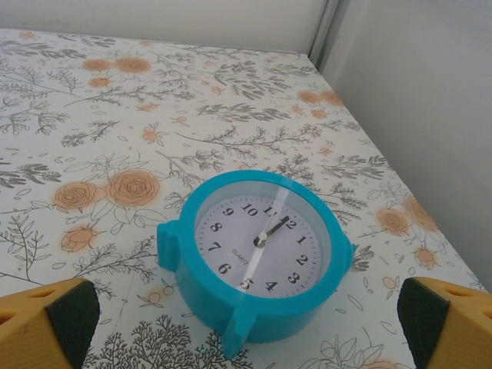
The distance from the gripper fingertips to the clock at pixel column 257, row 254 is what? Answer: The gap is 96 millimeters.
